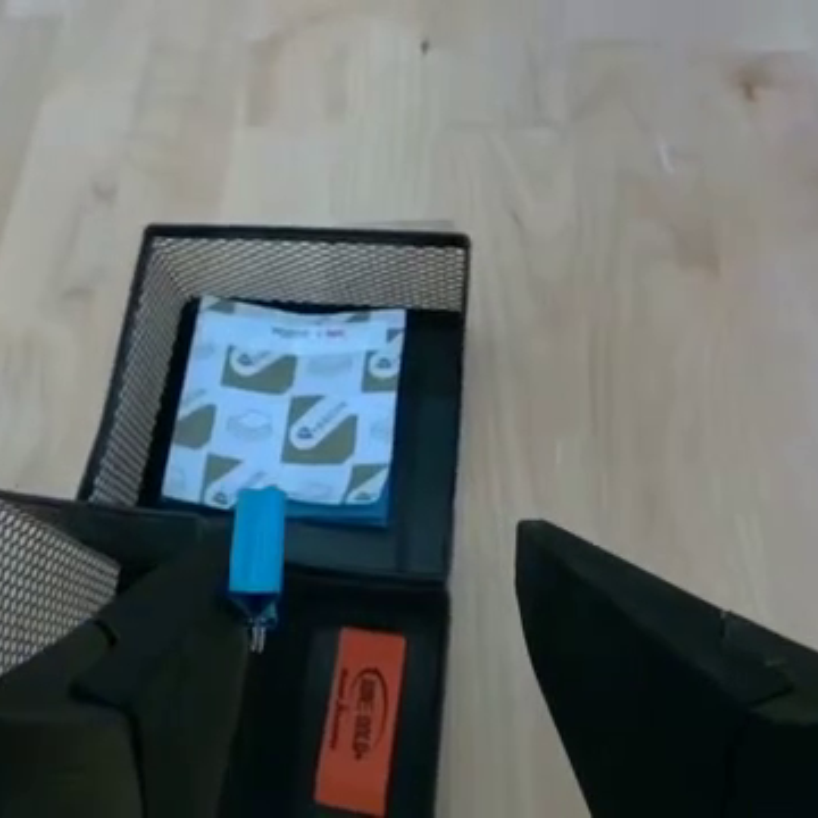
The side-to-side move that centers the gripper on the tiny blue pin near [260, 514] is 16 millimetres to the left.
